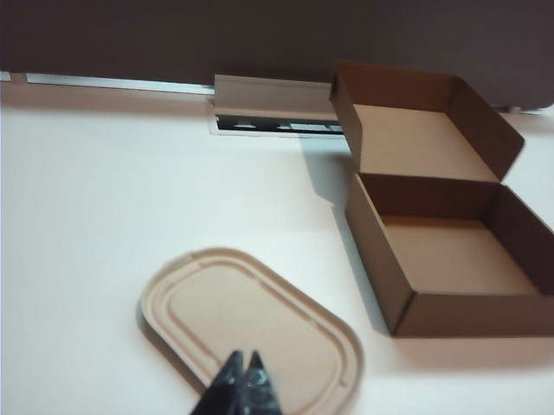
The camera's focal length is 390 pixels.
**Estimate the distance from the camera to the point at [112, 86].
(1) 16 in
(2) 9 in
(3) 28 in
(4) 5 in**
(3)

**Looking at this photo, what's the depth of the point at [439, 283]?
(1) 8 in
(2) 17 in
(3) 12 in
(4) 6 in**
(2)

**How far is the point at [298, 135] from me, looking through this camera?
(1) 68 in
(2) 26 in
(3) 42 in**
(2)

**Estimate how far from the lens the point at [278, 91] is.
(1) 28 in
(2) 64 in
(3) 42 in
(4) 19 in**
(1)

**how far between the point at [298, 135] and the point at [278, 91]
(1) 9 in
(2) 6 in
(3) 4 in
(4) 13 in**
(3)

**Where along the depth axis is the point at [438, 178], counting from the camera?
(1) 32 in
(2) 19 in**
(2)

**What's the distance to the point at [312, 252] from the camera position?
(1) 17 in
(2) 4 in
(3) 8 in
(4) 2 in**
(1)

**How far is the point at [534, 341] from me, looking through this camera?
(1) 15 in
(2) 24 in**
(1)

